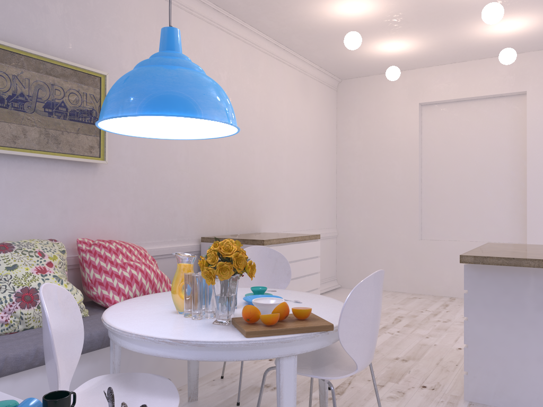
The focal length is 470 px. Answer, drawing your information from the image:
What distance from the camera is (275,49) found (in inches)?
206

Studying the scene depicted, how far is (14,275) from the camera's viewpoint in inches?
93.0

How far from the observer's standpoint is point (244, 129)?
4762mm

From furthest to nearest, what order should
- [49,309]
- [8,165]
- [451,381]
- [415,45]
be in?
[415,45] → [451,381] → [8,165] → [49,309]

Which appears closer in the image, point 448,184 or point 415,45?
point 415,45

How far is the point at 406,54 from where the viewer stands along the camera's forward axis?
18.3ft

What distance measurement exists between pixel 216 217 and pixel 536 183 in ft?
12.2

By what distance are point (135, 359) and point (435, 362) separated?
2087 mm

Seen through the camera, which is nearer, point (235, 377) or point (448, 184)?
point (235, 377)

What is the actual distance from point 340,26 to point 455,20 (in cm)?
110

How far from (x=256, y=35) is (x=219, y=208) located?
188 centimetres

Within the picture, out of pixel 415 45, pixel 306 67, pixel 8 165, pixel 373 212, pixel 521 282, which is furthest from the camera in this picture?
pixel 373 212

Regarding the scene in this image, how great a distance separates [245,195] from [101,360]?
2.61 m

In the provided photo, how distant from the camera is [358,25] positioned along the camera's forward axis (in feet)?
15.4

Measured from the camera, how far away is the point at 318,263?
4616mm

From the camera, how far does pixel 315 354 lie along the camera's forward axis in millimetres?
2122

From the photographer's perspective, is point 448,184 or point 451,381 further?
point 448,184

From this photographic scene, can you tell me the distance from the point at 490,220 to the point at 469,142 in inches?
39.6

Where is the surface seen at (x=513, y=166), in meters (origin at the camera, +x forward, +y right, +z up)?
(5.65, 2.90, 0.45)

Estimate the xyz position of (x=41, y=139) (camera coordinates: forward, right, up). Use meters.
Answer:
(2.83, -1.39, 0.39)

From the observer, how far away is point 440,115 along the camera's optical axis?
609 centimetres

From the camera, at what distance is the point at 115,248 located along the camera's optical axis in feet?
9.93

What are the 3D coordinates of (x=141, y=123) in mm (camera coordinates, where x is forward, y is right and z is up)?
(2101, -579, 359)
